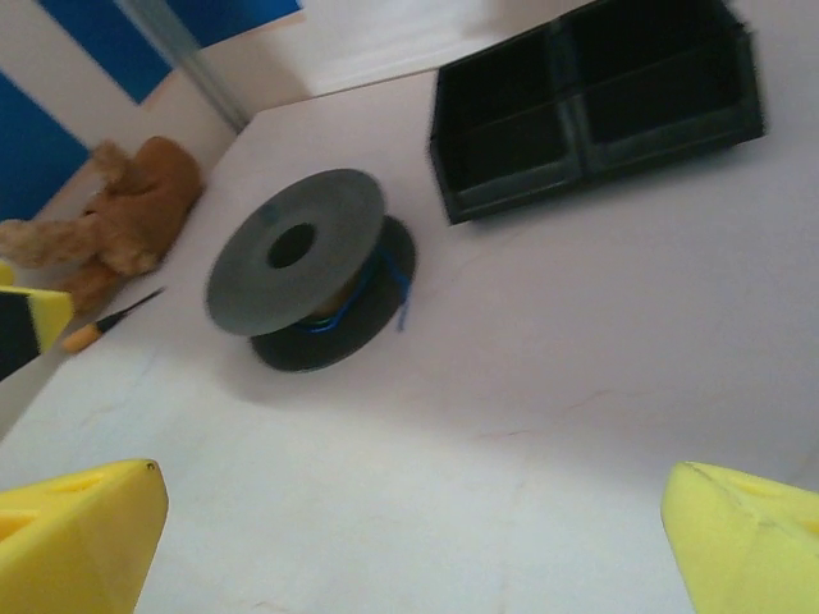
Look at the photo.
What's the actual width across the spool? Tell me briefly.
6.2 inches wide.

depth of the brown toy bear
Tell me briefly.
It's 26.7 inches away.

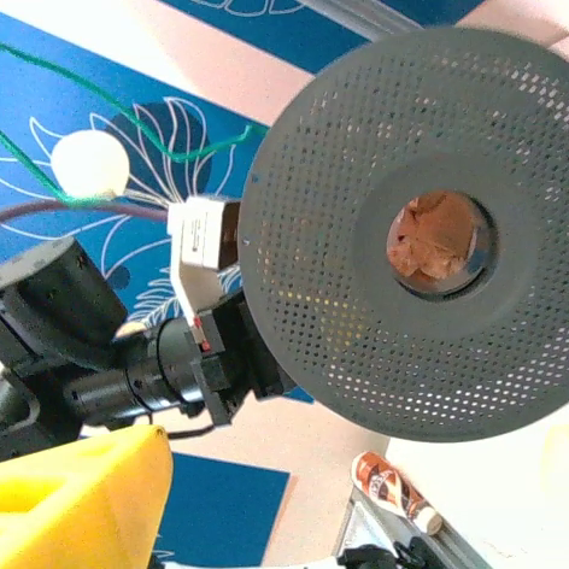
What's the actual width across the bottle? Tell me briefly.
1.9 inches wide.

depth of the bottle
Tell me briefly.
It's 27.9 inches away.

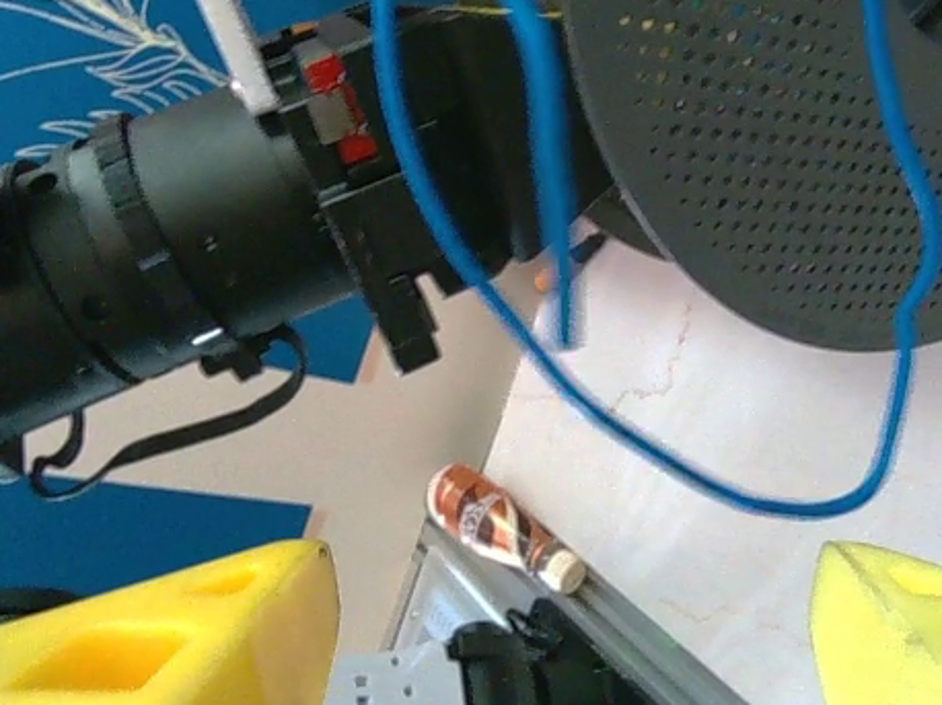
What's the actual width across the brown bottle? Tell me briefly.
1.7 inches wide.

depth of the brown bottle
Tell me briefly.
It's 27.5 inches away.

